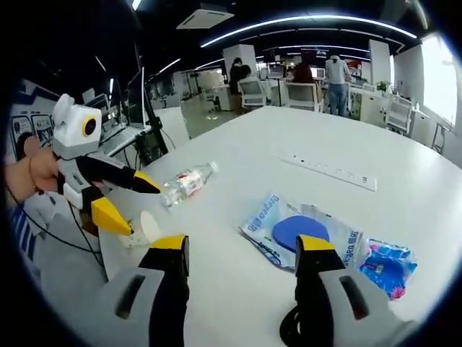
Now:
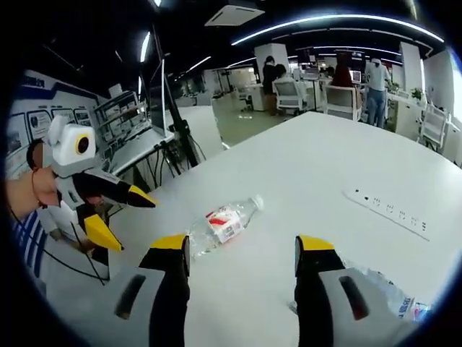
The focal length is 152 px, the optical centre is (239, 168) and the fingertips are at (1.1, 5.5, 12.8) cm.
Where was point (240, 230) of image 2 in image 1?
[201, 186]
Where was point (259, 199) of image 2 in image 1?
[214, 163]
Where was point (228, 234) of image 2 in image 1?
[192, 186]
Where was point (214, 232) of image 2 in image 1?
[181, 184]
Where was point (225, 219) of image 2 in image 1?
[189, 175]
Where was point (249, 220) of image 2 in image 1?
[207, 178]
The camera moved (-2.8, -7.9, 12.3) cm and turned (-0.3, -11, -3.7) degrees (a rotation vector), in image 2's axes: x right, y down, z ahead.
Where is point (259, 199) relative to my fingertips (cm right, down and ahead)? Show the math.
Same point in image 1: (214, 163)
Lens distortion: small
With the camera's turn undone = (214, 163) rotated by (0.3, 11, 3.7) degrees = (244, 162)
Shift in y = 162 − 199 = -37 px
Pixels from centre = 162 − 168 = -6 px
Depth = (focal length × move down − pixels from centre × move ahead) ÷ shift = (152 × (-7.9) − (-6) × 12.3) ÷ (-37) = (-1200.8 − (-73.8)) ÷ (-37) = -1127 ÷ (-37) = 30.5 cm
Right of the camera ≈ 4.1 cm
Down from the camera ≈ 6.4 cm
From the fingertips = (right, down, depth) − fingertips = (4.1, 6.4, 30.5) − (1.1, 5.5, 12.8) = (3.0, 0.9, 17.7) cm
Between the fingers? no
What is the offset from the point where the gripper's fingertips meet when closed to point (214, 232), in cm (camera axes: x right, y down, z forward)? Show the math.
Same point in image 1: (181, 184)
Lens distortion: too large to triangulate
Depth by eye ≈ 25.2 cm
Right of the camera ≈ -4.5 cm
Down from the camera ≈ 11.5 cm
From the fingertips = (right, down, depth) − fingertips = (-4.5, 11.5, 25.2) − (1.1, 5.5, 12.8) = (-5.6, 6.0, 12.4) cm
Between the fingers? no
